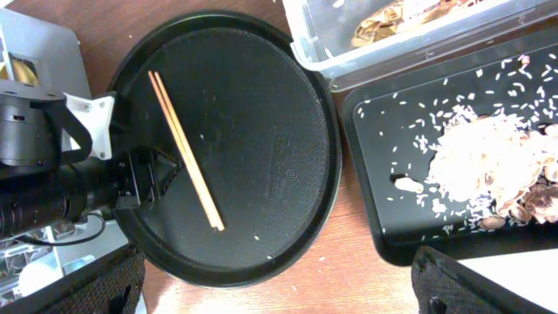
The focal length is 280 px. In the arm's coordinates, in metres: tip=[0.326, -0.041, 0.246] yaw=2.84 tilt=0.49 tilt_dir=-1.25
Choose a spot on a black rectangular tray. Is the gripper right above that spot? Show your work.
Black rectangular tray: at (402, 221)
Spot straight below the gripper: (339, 180)
Gap right in the picture ≈ 0.068 m
Gap up in the picture ≈ -0.046 m
Picture right, in the arm's axes = (cos(yaw), sin(yaw)) = (cos(2.84), sin(2.84)) = (-0.955, 0.297)
Picture up, in the arm's axes = (-sin(yaw), cos(yaw)) = (-0.297, -0.955)
Move = gap right · picture right + gap up · picture up = 0.068 · (-0.955, 0.297) + (-0.046) · (-0.297, -0.955) = (-0.051, 0.064) m
Goal = tip + move = (0.326, -0.041) + (-0.051, 0.064) = (0.275, 0.023) m
Length of the move = √((-0.051)² + 0.064²) = 0.082 m
Lined up (within 0.02 m)? 0.082 ≥ 0.02, so no
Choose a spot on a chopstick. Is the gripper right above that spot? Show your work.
Chopstick: at (200, 187)
Spot straight below the gripper: (339, 180)
Gap right in the picture ≈ -0.191 m
Gap up in the picture ≈ -0.019 m
Picture right, in the arm's axes = (cos(yaw), sin(yaw)) = (cos(2.84), sin(2.84)) = (-0.955, 0.297)
Picture up, in the arm's axes = (-sin(yaw), cos(yaw)) = (-0.297, -0.955)
Move = gap right · picture right + gap up · picture up = -0.191 · (-0.955, 0.297) + (-0.019) · (-0.297, -0.955) = (0.188, -0.039) m
Goal = tip + move = (0.326, -0.041) + (0.188, -0.039) = (0.514, -0.080) m
Length of the move = √(0.188² + (-0.039)²) = 0.192 m
Lined up (within 0.02 m)? 0.192 ≥ 0.02, so no
